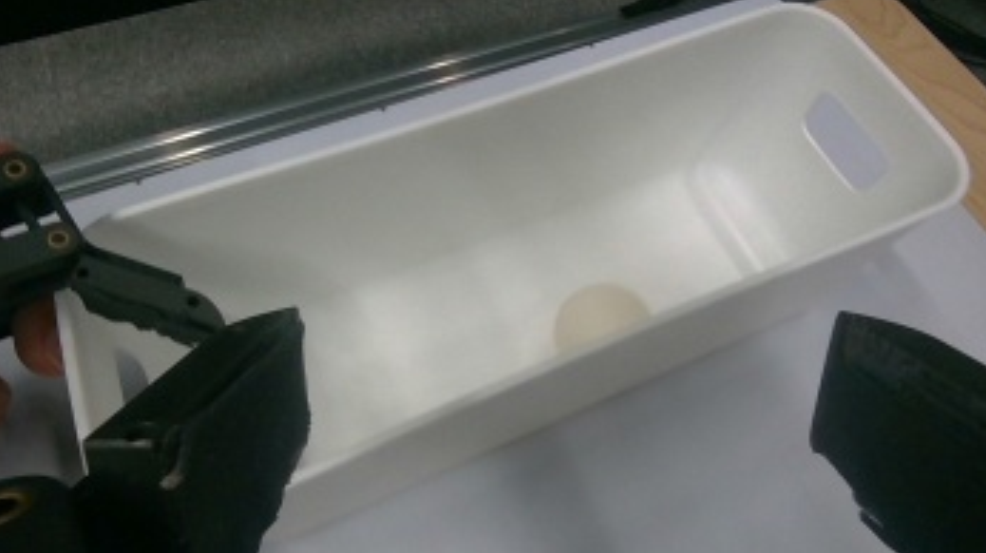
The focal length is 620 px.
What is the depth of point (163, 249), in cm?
20.1
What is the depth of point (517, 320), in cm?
27.8
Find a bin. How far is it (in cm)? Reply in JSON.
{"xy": [494, 238], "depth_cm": 28.4}
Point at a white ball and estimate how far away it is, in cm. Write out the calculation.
Position in the image: (599, 314)
Edges: (555, 328), (639, 300)
Size in the image = √((639 - 555)² + (328 - 300)²) = 89 px
Actual size ≈ 4.0 cm
Depth = focal length × actual size / size in the image = 620 × 4.0 / 89 = 27.9 cm
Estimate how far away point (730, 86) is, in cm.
25.9
